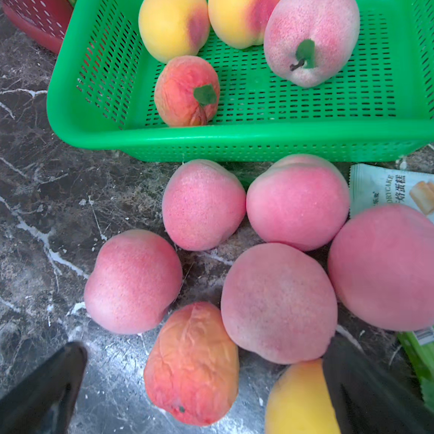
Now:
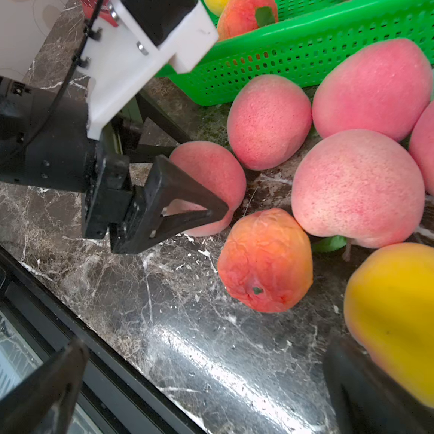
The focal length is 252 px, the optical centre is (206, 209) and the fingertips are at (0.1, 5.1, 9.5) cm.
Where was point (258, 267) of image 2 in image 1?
[183, 395]
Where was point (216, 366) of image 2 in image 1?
out of view
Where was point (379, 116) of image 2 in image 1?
[303, 234]
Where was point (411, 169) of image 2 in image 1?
[326, 302]
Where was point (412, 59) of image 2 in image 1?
[332, 190]
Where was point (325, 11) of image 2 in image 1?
[256, 130]
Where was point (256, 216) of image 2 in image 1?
[185, 320]
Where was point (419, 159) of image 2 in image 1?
[335, 279]
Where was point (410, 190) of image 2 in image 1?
[323, 324]
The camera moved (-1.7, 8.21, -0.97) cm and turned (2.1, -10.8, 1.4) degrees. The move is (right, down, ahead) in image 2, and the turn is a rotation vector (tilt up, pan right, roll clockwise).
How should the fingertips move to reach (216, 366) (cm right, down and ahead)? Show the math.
In image 1: out of view, so can't triangulate
Depth by eye ≈ 22.8 cm
Right of the camera ≈ 0.9 cm
Down from the camera ≈ 13.3 cm
From the fingertips = (right, down, depth) − fingertips = (0.9, 13.3, 22.8) − (0.1, 5.1, 9.5) = (0.8, 8.2, 13.3) cm
Between the fingers? no
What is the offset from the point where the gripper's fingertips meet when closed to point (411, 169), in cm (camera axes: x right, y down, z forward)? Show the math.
In image 1: (326, 302)
Lens distortion: small
With the camera's turn undone = (326, 302) rotated by (-2.1, 10.8, -1.4) degrees = (396, 321)
Shift in y = 321 − 169 = 152 px
Pixels from centre = 321 − 209 = 112 px
Depth = (focal length × move down − pixels from centre × move ahead) / shift = (252 × 8.21 − 112 × (-0.97)) / 152 = (2068.92 − (-108.64)) / 152 = 2177.56 / 152 = 14.3 cm
Right of the camera ≈ 11.7 cm
Down from the camera ≈ -2.1 cm
From the fingertips = (right, down, depth) − fingertips = (11.7, -2.1, 14.3) − (0.1, 5.1, 9.5) = (11.6, -7.2, 4.8) cm
Between the fingers? no
